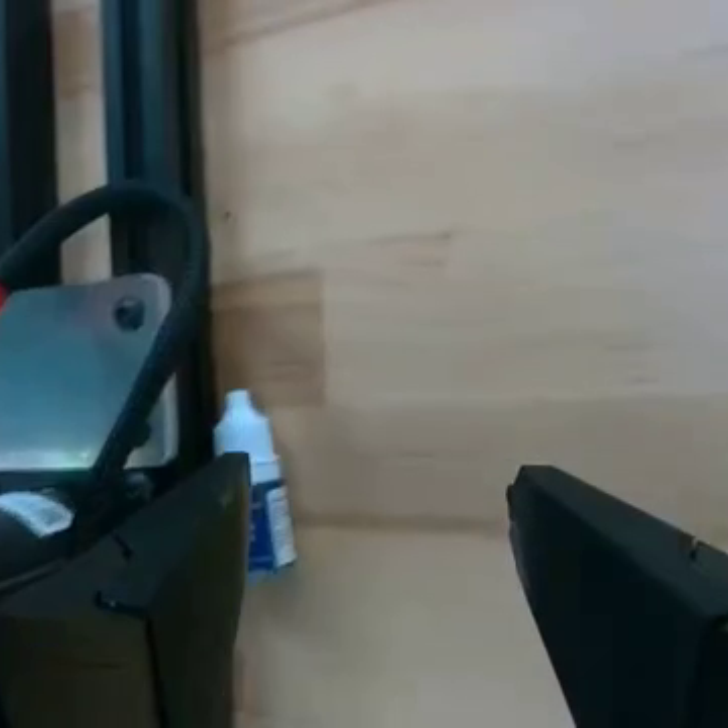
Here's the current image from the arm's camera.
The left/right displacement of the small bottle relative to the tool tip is 32 mm left.
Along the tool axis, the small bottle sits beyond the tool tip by 61 mm.
